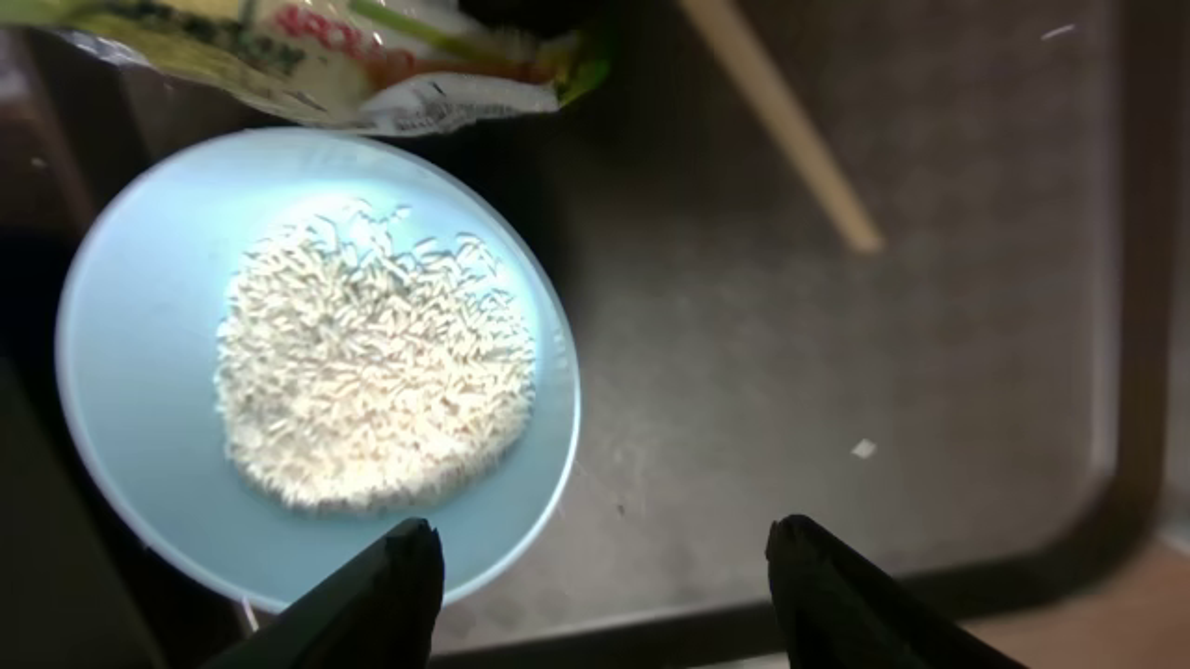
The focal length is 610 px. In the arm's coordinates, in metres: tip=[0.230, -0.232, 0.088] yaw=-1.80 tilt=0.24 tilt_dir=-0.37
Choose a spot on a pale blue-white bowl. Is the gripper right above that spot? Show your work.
Pale blue-white bowl: pixel (171, 235)
Going straight down, the gripper lands at: (586, 413)
Gap right in the picture ≈ -0.102 m
Gap up in the picture ≈ 0.045 m
Picture right, in the arm's axes = (cos(yaw), sin(yaw)) = (cos(-1.80), sin(-1.80)) = (-0.227, -0.974)
Picture up, in the arm's axes = (-sin(yaw), cos(yaw)) = (0.974, -0.227)
Move = gap right × picture right + gap up × picture up = -0.102 × (-0.227, -0.974) + 0.045 × (0.974, -0.227) = (0.067, 0.089) m
New position = tip + move = (0.230, -0.232) + (0.067, 0.089) = (0.297, -0.143) m
Length of the move = √(0.067² + 0.089²) = 0.111 m
Lined up (within 0.02 m)? 0.111 ≥ 0.02, so no
